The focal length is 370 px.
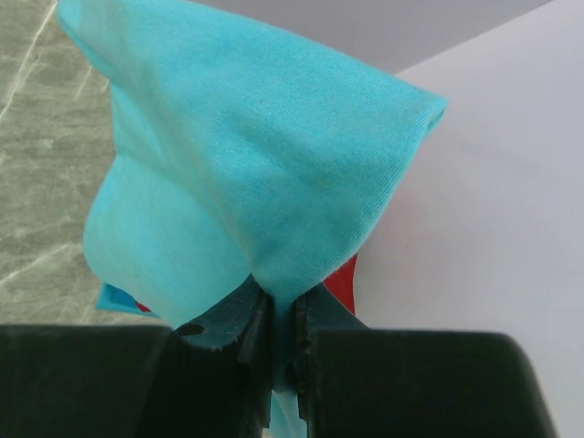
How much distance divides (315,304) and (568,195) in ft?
1.038

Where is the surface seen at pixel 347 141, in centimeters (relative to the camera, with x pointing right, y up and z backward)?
(1.7, 2.3, -10.9)

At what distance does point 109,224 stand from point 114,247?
0.042 ft

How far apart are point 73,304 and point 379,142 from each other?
0.323 metres

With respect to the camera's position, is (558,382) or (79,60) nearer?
(558,382)

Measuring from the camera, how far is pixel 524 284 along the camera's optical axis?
0.328 meters

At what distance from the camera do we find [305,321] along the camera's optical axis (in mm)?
81

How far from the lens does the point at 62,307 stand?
12.58 inches

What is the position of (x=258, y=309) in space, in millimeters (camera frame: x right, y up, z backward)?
(-8, -22, -89)

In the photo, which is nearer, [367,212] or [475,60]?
[367,212]

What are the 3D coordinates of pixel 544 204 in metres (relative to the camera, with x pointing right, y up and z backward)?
(0.225, 0.013, -0.319)

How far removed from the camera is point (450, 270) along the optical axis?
0.387 meters

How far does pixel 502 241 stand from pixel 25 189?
430 mm

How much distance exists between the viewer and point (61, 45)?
331mm

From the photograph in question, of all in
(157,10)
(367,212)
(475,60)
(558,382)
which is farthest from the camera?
(475,60)

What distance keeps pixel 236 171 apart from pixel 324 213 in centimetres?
3.2

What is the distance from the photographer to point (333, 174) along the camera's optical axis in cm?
10.9

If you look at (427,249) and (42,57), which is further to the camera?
(427,249)

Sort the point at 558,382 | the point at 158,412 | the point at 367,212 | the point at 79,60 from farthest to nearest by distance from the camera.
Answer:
the point at 79,60 > the point at 558,382 > the point at 367,212 > the point at 158,412

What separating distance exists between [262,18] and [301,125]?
0.304 meters

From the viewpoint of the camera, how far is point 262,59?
12.4 centimetres

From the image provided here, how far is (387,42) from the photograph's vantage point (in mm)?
399

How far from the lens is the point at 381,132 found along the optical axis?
10.7 cm
